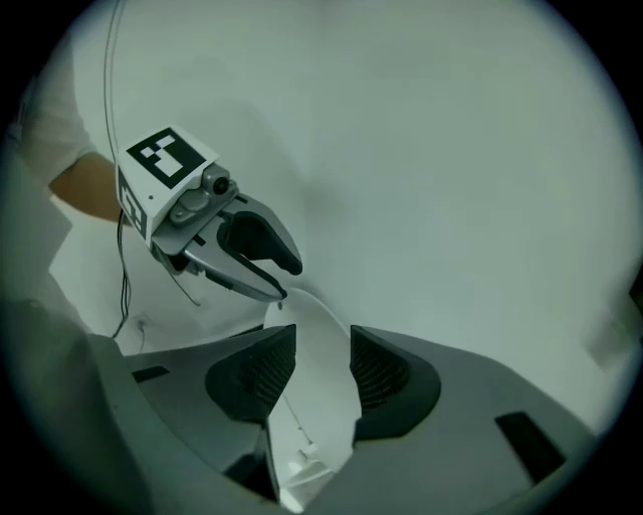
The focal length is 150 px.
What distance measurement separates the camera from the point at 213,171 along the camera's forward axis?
11.0 cm

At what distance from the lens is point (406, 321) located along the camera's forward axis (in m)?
0.422

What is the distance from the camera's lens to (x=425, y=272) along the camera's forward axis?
1.142 feet

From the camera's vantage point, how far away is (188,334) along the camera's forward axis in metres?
0.611

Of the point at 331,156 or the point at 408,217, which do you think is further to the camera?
the point at 331,156

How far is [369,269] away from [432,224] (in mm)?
255

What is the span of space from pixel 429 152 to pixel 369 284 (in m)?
0.434

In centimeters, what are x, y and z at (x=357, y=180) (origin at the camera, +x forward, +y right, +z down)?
(45.6, 11.5, -23.8)

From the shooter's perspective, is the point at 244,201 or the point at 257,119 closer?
the point at 244,201

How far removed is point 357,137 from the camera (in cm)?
40.2

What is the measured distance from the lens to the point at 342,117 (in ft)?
1.370

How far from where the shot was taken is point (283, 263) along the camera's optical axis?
179 millimetres

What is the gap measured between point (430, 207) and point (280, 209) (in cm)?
55.5

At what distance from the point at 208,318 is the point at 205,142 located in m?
0.787

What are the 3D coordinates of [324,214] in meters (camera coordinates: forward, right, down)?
(0.631, 0.010, -0.168)

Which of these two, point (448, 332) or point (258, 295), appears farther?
point (448, 332)

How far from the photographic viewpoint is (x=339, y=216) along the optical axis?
0.567 m

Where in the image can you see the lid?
(318, 337)
